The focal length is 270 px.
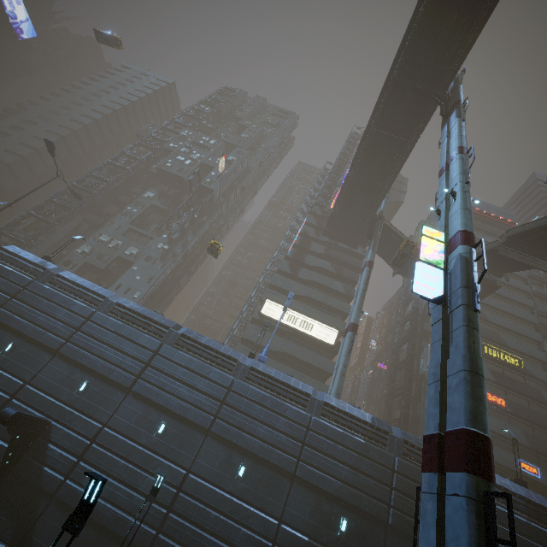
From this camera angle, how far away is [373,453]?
18203 millimetres

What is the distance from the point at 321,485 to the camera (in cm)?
1680

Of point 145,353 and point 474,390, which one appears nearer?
point 474,390

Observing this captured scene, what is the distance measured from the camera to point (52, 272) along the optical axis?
906 inches

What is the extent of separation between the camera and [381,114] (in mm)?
29938

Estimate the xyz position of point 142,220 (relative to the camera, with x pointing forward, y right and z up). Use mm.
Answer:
(48156, -23100, 9406)

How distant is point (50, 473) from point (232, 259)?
62.0m

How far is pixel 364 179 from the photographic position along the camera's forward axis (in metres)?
35.8

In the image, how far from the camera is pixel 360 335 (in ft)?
210

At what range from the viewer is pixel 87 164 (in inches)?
2574

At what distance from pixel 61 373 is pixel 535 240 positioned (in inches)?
1653

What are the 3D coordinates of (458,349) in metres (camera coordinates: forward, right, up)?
(9.45, 6.40, -2.64)

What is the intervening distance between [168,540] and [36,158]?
6699cm

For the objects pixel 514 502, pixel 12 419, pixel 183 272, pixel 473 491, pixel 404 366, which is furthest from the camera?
pixel 183 272

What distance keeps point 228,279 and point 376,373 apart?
4110 centimetres

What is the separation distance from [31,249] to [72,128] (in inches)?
1400

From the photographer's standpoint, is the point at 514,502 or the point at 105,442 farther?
the point at 514,502

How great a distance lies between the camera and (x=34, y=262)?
76.7 ft

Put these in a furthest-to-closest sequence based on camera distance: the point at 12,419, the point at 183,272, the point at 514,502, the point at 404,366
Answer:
the point at 183,272 → the point at 404,366 → the point at 514,502 → the point at 12,419

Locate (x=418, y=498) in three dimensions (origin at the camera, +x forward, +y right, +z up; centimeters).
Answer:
(886, 469, -730)

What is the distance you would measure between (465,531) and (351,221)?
38332mm

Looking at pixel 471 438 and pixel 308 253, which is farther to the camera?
pixel 308 253

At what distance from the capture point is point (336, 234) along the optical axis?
4353 centimetres
